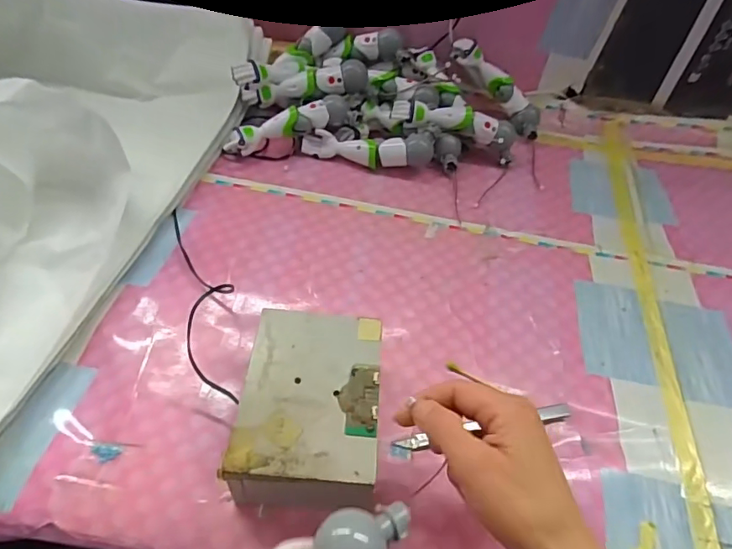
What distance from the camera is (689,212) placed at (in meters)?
0.58

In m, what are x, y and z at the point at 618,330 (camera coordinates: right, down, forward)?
(0.231, 0.051, 0.457)

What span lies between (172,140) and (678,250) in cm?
55.3

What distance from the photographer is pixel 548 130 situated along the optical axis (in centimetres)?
67.3

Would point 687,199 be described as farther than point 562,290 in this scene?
Yes

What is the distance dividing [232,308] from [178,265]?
76 mm

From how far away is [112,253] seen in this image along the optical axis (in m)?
0.43

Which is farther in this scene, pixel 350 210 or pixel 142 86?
pixel 142 86

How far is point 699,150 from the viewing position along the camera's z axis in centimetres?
66.6

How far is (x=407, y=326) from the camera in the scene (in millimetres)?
441

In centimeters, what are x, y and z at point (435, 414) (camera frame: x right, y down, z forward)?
(4.1, 8.2, 29.5)

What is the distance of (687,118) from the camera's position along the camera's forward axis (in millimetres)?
679

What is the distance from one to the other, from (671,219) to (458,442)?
0.44 meters

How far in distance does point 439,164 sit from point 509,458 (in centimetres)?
40.1

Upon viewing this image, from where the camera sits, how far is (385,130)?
610 mm

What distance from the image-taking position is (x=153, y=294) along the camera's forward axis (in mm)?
440

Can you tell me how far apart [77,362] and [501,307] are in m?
0.37

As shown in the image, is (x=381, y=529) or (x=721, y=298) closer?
(x=381, y=529)

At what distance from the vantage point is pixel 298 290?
0.46 meters

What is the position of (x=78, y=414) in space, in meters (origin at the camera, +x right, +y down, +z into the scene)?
(-0.212, 0.103, 0.368)

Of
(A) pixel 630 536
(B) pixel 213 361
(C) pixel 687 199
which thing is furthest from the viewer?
(C) pixel 687 199

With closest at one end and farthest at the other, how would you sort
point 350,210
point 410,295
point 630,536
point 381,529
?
point 381,529
point 630,536
point 410,295
point 350,210

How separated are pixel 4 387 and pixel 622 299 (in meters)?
0.52
